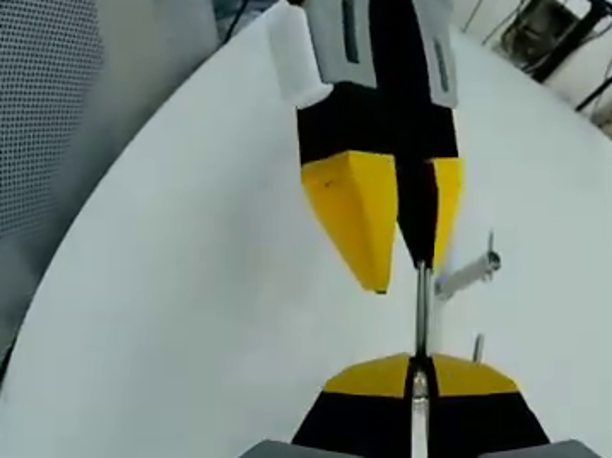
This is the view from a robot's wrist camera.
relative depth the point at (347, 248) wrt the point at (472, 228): -17.2 cm
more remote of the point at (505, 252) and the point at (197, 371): the point at (505, 252)
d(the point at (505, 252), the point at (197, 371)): 26.4 cm
